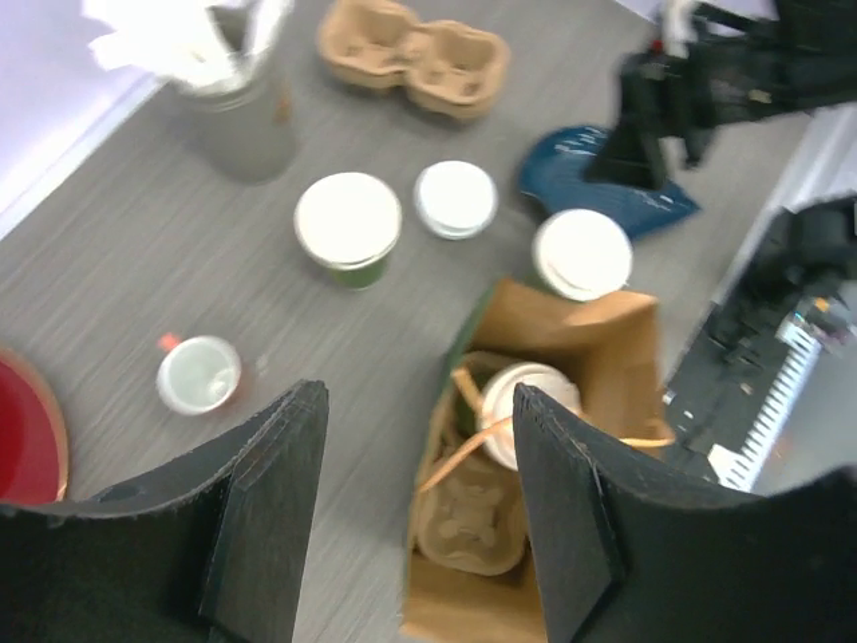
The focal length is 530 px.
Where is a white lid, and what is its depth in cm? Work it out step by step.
Pixel: (350, 210)
Edges: (295, 219), (401, 219)
Size in the image = 401 - 295 = 106 px
Real size ≈ 9.6 cm
Distance = focal length · real size / size in the image = 530 · 9.6 / 106 = 48.0 cm
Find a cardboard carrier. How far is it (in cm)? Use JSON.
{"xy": [484, 610], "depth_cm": 35.3}
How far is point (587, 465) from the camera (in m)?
0.085
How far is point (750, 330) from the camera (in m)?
0.600
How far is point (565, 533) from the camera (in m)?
0.093
